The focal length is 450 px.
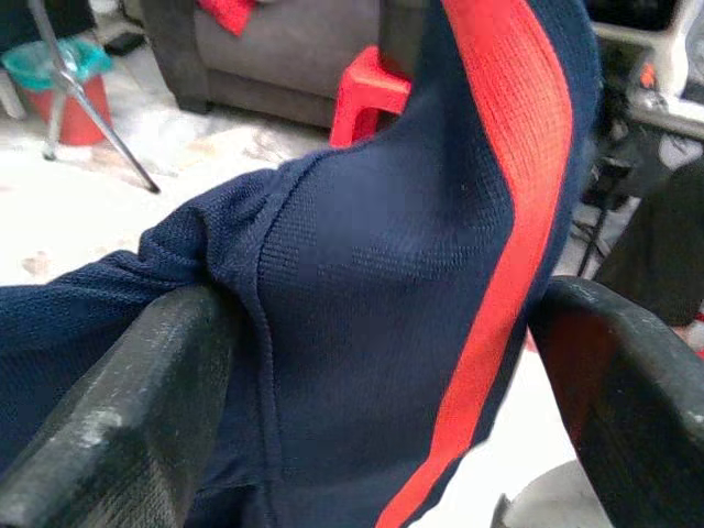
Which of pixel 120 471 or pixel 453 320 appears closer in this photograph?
pixel 120 471

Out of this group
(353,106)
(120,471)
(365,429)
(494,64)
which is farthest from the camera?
(353,106)

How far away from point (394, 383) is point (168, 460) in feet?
0.153

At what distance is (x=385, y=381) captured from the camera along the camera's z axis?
9.3 centimetres

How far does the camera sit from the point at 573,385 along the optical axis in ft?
0.274

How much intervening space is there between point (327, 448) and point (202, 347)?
0.046 meters

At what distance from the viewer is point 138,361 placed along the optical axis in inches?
2.46

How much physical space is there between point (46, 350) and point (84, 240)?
1192mm

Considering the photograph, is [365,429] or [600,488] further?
[365,429]

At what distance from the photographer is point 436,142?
3.38 inches

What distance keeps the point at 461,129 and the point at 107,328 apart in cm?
7.8

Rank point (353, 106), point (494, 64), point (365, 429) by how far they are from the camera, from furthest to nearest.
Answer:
point (353, 106) → point (365, 429) → point (494, 64)

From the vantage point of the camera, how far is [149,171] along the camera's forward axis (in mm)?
1323

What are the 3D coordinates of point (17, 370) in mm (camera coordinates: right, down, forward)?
(-68, 21, 88)

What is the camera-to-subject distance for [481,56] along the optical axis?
78mm

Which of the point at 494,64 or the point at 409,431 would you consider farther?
the point at 409,431

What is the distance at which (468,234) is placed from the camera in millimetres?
79

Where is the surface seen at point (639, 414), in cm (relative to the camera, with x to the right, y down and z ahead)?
(4.1, 2.2, 6.4)

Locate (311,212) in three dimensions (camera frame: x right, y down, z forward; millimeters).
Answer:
(-8, -10, 83)

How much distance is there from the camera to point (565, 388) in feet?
0.285

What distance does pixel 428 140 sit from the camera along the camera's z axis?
0.286 ft

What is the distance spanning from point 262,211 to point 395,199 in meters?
0.025

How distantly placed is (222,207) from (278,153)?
1.454m
